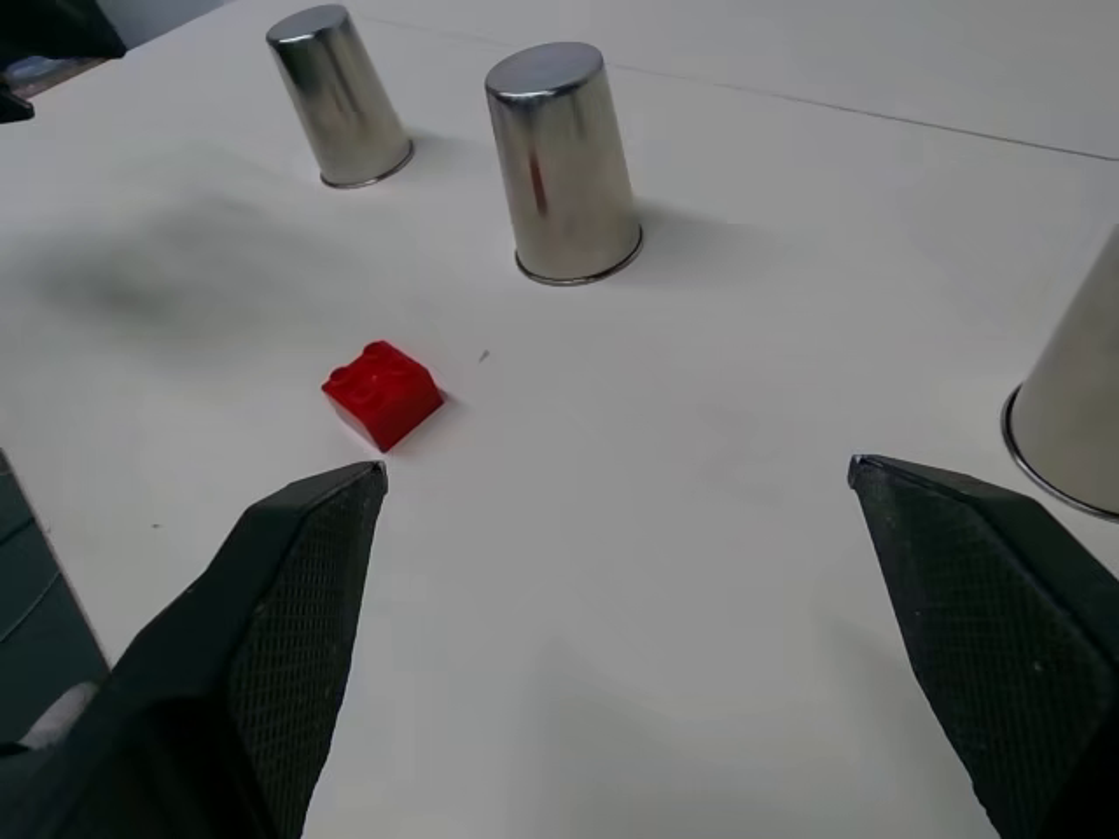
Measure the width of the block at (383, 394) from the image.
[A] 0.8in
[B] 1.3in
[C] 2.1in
[B] 1.3in
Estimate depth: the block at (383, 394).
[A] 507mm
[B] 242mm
[B] 242mm
